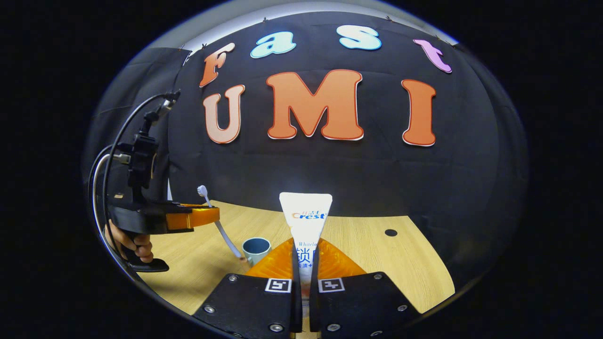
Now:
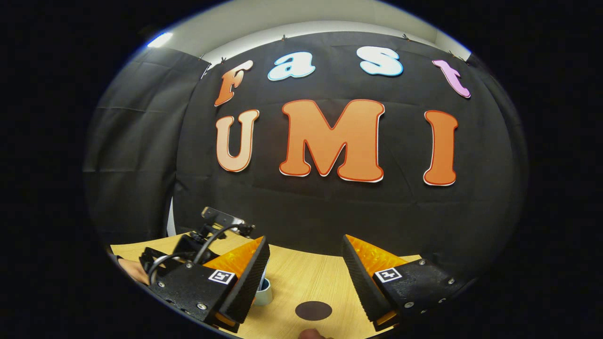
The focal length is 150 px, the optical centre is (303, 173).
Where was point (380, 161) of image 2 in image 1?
[360, 122]
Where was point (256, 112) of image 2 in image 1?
[242, 86]
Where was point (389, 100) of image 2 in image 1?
[367, 70]
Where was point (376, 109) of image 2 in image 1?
[354, 77]
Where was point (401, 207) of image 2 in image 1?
[383, 164]
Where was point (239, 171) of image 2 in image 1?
[229, 141]
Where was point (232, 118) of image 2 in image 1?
[218, 95]
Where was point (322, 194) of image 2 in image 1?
[309, 155]
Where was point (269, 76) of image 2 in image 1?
[251, 54]
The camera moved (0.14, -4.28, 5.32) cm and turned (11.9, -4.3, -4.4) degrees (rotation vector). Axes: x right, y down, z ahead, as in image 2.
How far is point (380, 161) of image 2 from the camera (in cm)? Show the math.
Same point in image 1: (360, 122)
Lens distortion: too large to triangulate
Estimated depth ≈ 43.2 cm
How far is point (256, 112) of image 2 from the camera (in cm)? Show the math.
Same point in image 1: (242, 86)
Lens distortion: too large to triangulate
Estimated depth ≈ 59.3 cm
